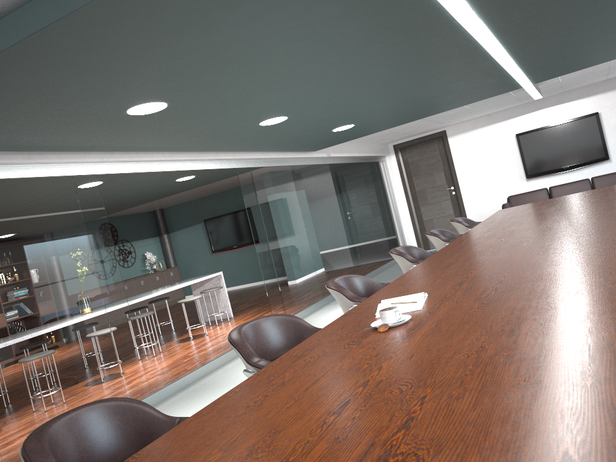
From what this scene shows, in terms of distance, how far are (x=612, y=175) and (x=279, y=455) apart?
9.08 metres

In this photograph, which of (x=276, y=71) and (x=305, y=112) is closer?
(x=276, y=71)

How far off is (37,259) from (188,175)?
339 centimetres

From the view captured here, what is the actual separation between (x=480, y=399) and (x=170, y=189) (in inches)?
294

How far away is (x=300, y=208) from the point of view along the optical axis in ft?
24.4

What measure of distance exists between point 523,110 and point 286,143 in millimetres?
5385

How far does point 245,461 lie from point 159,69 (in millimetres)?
2188

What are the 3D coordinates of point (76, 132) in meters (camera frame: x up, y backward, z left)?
(0.63, -3.65, 1.49)

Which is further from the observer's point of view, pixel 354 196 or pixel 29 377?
pixel 354 196

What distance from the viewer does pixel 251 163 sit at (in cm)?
654

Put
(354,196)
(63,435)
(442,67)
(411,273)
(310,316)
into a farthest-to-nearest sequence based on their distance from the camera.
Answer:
(354,196)
(310,316)
(442,67)
(411,273)
(63,435)

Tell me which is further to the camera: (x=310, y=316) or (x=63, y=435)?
(x=310, y=316)

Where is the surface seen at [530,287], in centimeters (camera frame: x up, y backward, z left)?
(-20, -205, -80)

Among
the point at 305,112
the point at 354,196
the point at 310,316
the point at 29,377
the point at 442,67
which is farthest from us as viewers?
the point at 354,196

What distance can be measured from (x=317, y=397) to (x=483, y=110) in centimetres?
874

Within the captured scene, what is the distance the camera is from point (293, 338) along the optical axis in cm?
254

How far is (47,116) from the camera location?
3.14 m

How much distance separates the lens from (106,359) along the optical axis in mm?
4194

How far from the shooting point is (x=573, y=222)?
369cm

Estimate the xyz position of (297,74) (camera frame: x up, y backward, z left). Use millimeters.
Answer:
(977, -3563, 69)

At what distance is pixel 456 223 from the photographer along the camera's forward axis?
20.4 feet

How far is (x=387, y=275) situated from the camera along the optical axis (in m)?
8.89

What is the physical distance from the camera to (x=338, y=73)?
3795mm
